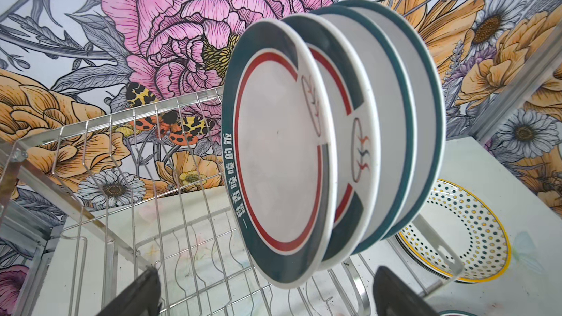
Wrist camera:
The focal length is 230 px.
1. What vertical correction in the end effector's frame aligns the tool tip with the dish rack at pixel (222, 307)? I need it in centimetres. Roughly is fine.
33 centimetres down
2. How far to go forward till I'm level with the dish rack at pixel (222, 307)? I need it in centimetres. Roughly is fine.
roughly 19 centimetres
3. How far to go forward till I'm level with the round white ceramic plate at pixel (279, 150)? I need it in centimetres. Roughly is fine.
roughly 10 centimetres
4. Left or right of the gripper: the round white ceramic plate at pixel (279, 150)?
right
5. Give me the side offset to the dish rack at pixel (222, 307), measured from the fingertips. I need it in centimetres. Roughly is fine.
8 centimetres to the left
